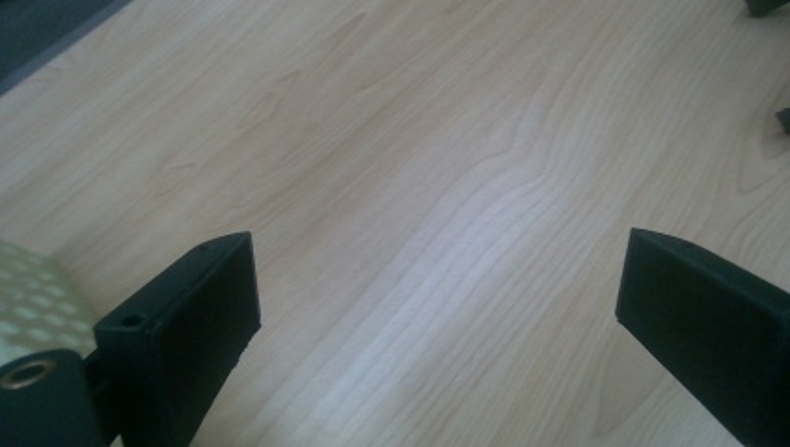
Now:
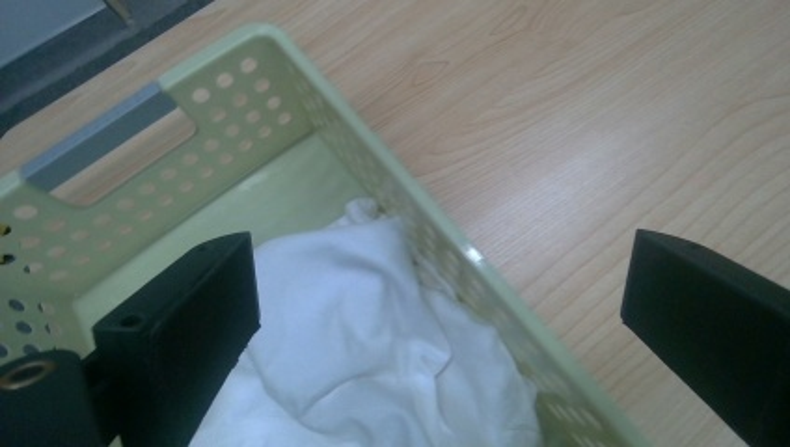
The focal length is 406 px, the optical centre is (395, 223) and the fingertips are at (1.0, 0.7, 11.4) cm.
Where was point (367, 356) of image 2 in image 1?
out of view
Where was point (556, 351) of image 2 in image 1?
out of view
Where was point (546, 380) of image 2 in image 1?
out of view
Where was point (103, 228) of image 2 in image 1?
out of view
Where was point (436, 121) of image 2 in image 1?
[180, 231]
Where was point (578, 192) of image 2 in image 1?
[315, 288]
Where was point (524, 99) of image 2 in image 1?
[266, 193]
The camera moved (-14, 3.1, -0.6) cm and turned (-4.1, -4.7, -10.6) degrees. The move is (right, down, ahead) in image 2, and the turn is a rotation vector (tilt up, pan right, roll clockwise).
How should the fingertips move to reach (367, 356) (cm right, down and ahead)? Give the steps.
In image 1: out of view, so can't triangulate
Depth ≈ 19.1 cm
Right of the camera = (x − centre x) × depth ÷ focal length = (367 − 395) × 19.1 ÷ 406 = -1.3 cm
Down from the camera = (y − centre y) × depth ÷ focal length = (356 − 223) × 19.1 ÷ 406 = 6.3 cm
Offset = (right, down, depth) − fingertips = (-1.3, 6.3, 19.1) − (1.0, 0.7, 11.4) = (-2.3, 5.6, 7.7) cm
Between the fingers? no
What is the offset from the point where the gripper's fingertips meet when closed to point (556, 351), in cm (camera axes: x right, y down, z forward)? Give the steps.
In image 1: out of view, so can't triangulate
Depth ≈ 13.6 cm
Right of the camera = (x − centre x) × depth ÷ focal length = (556 − 395) × 13.6 ÷ 406 = 5.4 cm
Down from the camera = (y − centre y) × depth ÷ focal length = (351 − 223) × 13.6 ÷ 406 = 4.3 cm
Offset = (right, down, depth) − fingertips = (5.4, 4.3, 13.6) − (1.0, 0.7, 11.4) = (4.4, 3.6, 2.2) cm
Between the fingers? no
